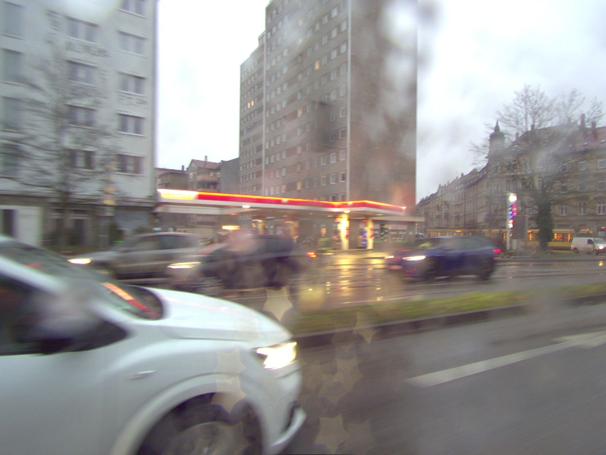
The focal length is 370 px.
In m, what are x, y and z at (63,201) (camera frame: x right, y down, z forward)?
(-12.54, -1.29, 19.97)

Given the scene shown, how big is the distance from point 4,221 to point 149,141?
36.4ft

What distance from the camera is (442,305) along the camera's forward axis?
6719 millimetres

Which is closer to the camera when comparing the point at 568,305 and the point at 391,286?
the point at 568,305

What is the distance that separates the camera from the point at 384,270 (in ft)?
43.3

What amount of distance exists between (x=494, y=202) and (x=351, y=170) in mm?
39155

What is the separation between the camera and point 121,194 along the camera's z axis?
1046 inches

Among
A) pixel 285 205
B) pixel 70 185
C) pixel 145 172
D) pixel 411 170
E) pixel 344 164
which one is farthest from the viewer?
pixel 411 170

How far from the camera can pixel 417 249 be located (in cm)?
1281

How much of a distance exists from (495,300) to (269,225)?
59.8 meters

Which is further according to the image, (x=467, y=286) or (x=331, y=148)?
(x=467, y=286)

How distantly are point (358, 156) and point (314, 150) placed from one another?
146ft

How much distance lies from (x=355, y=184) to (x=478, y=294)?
137 ft

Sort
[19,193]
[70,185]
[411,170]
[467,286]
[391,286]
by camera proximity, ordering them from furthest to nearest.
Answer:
[411,170]
[19,193]
[70,185]
[391,286]
[467,286]

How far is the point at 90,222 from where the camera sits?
84.0 ft

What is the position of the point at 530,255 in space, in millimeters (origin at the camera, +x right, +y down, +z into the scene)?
(19925, 2344, 31949)

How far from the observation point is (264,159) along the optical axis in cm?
6872

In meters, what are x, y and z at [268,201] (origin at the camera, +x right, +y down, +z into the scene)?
(-2.79, -2.02, 30.96)

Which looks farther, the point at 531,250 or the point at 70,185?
the point at 531,250

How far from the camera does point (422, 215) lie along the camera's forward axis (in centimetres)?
5489

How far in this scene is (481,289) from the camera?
782 cm

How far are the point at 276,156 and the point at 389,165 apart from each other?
21829 mm

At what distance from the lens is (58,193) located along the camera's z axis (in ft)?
80.4
